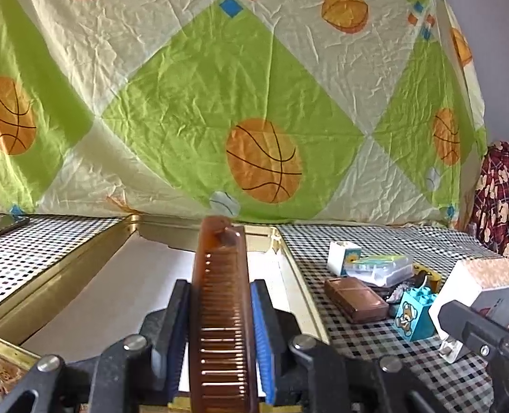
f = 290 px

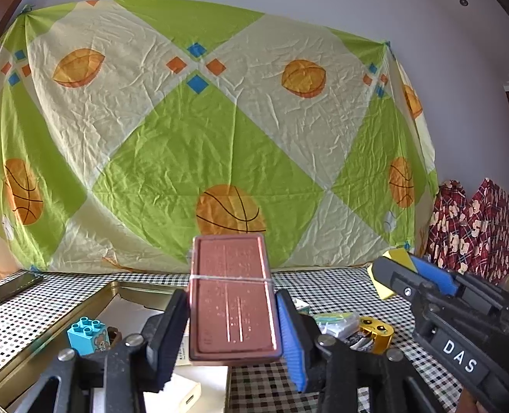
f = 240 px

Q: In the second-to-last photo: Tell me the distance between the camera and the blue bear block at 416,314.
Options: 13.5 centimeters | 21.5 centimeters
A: 21.5 centimeters
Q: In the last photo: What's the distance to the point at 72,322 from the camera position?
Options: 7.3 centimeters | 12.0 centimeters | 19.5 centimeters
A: 19.5 centimeters
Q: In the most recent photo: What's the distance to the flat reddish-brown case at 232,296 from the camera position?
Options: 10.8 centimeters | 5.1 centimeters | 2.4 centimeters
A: 10.8 centimeters
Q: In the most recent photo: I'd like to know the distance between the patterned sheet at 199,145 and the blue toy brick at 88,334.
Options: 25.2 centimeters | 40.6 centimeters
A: 40.6 centimeters
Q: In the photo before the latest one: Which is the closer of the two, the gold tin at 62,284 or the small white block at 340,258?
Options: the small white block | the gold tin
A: the gold tin
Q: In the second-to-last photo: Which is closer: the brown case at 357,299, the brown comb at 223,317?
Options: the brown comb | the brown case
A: the brown comb
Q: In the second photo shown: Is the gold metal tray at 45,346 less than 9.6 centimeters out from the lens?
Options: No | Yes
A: No
